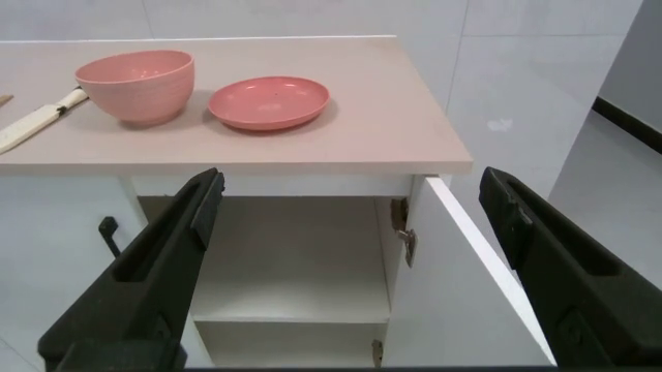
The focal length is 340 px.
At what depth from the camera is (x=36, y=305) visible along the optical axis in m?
0.595

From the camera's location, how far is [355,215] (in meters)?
0.826

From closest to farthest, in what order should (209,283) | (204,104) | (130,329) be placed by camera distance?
(130,329) < (204,104) < (209,283)

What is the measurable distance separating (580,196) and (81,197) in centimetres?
170.5

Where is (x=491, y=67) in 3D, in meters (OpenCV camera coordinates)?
(0.450, -0.332, 0.922)

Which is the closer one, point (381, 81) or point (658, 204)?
point (381, 81)

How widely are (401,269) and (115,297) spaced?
483 millimetres

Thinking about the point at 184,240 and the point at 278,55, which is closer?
the point at 184,240

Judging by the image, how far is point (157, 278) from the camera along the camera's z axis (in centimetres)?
7.9

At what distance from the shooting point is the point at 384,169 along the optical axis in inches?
15.06

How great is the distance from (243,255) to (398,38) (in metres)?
0.656

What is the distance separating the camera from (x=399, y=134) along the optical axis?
0.424 metres

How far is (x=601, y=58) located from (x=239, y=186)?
1035 mm

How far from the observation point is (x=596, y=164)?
157.9cm

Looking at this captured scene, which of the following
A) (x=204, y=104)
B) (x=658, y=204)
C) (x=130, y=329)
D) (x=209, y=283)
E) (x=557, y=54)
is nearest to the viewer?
(x=130, y=329)

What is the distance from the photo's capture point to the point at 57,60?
726 millimetres

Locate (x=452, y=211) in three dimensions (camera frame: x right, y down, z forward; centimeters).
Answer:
(12.6, 2.3, 34.2)

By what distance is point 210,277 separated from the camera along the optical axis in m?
0.694

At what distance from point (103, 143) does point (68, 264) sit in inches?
8.81

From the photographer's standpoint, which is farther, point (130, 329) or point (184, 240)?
point (184, 240)

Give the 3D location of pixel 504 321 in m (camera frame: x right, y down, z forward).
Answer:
(0.141, 0.107, 0.270)

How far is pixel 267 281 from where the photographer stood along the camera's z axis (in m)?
0.684

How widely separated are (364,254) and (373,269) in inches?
1.63
